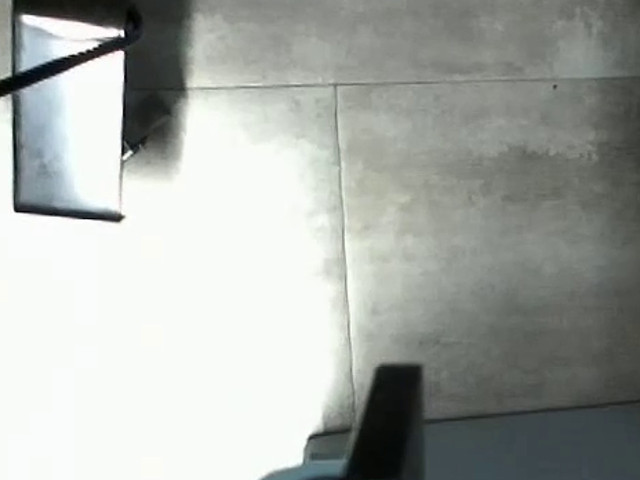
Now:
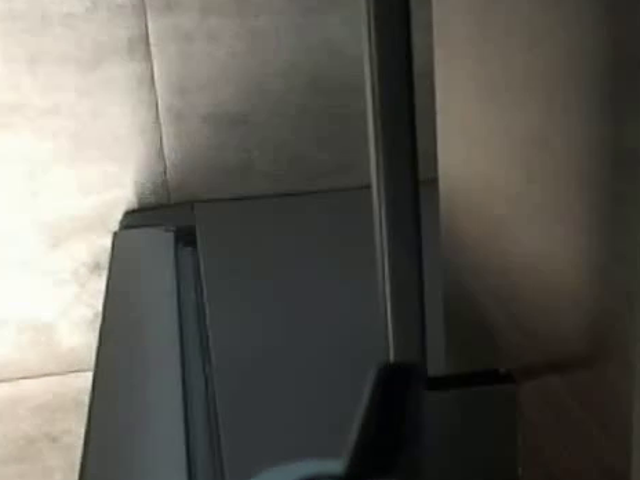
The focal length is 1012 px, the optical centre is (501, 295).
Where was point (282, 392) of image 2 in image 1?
out of view
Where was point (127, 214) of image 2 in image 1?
[312, 438]
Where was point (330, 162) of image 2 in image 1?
[521, 383]
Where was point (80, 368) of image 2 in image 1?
out of view
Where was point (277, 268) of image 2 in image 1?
out of view
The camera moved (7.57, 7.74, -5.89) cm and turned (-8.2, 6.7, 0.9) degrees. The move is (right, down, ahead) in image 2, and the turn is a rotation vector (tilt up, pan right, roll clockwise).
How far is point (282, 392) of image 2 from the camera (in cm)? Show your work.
In image 1: out of view, so can't triangulate
Depth by eye: about 56.6 cm
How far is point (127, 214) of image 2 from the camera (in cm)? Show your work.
In image 1: (312, 438)
Lens distortion: small
Corrected for the turn = (312, 438) rotated by (8.2, -6.7, -0.9) degrees = (190, 298)
Disparity in y = 298 - 214 = 84 px
Pixels from centre = 298 - 295 = 3 px
Depth = (focal length * move down - pixels from centre * move ahead) / disparity = (1012 * 7.74 - 3 * (-5.89)) / 84 = (7832.88 - (-17.67)) / 84 = 7850.55 / 84 = 93.5 cm
